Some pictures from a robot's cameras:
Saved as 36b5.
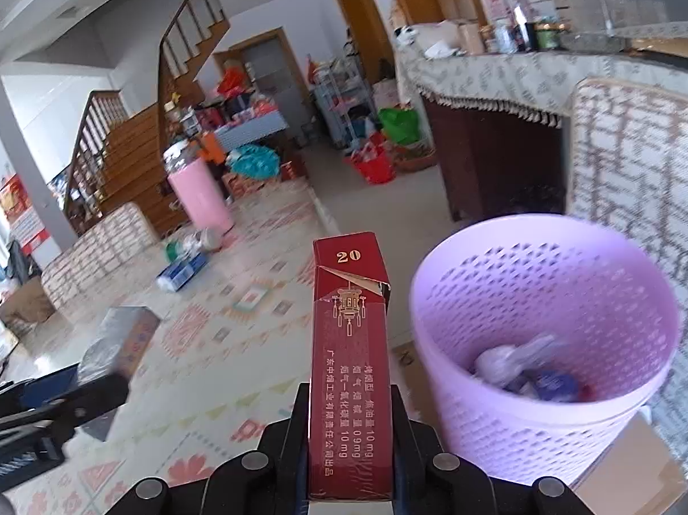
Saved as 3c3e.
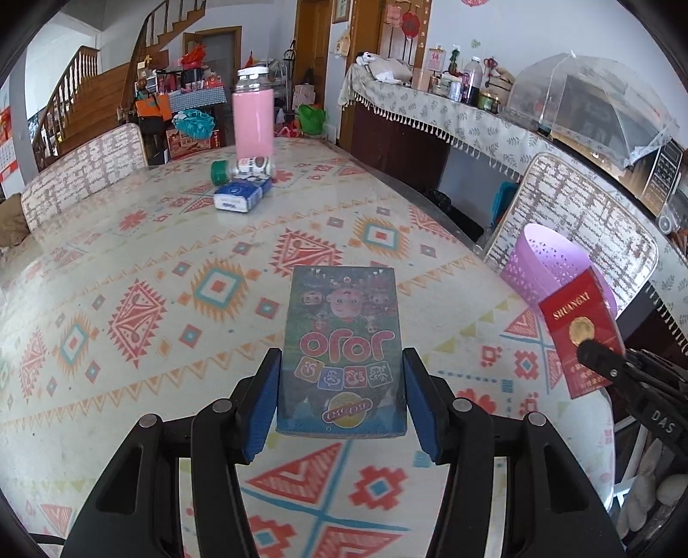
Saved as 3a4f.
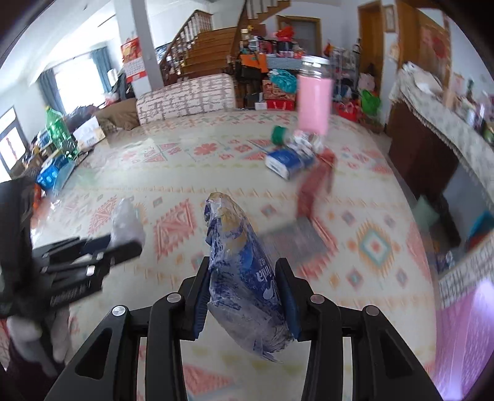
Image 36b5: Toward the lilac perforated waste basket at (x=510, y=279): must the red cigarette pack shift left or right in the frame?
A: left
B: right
B
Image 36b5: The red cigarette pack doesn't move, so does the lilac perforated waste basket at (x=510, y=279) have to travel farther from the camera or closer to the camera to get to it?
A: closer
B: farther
A
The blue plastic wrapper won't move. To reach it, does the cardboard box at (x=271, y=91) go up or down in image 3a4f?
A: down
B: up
A
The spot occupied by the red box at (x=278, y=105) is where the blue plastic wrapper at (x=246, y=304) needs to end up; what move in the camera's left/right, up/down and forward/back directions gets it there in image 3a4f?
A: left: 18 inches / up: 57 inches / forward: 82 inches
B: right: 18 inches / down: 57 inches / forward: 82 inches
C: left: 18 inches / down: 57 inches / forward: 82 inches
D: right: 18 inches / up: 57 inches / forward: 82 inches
D
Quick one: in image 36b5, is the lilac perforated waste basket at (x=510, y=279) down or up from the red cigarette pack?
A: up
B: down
A
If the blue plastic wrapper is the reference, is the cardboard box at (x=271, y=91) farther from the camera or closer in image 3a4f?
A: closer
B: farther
B
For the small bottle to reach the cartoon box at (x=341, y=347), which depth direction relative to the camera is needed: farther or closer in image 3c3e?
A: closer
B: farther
A
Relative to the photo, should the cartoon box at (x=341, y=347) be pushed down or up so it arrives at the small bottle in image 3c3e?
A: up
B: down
A
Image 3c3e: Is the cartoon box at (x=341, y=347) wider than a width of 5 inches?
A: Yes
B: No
B
